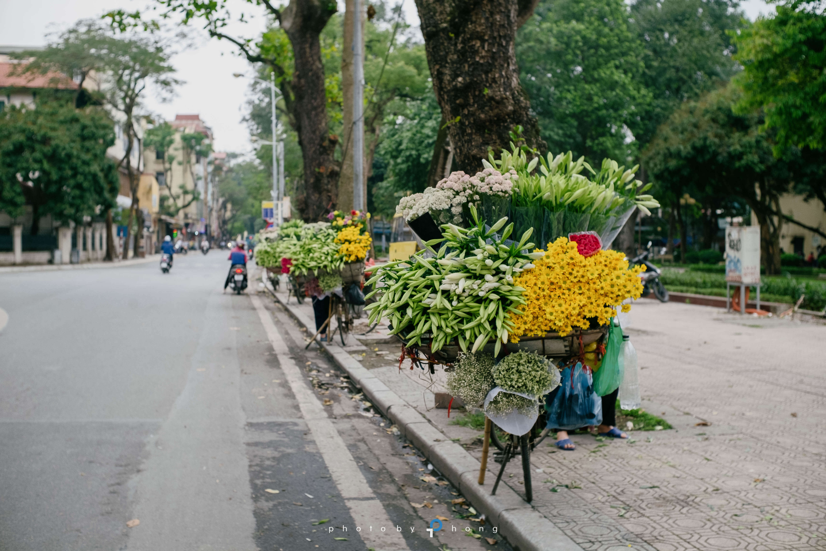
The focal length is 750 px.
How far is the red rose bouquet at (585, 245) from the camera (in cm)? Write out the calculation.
Opposite edges: (569, 240), (601, 241)
True size ≈ 17.5 cm
Apparent size = √((601 − 569)² + (241 − 240)²) = 32 px
Distance from the camera = focal length × true size / apparent size = 750 × 17.5 / 32 = 410.2 cm
